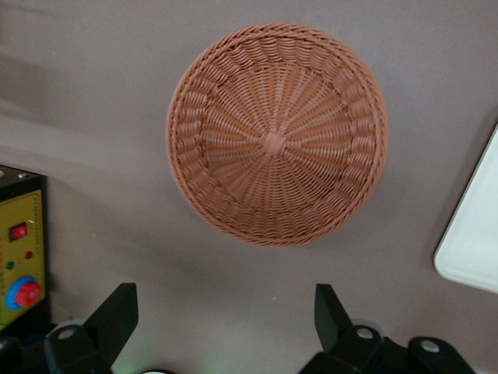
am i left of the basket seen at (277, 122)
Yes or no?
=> Yes.
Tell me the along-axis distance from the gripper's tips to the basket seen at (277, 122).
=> Approx. 291 millimetres.
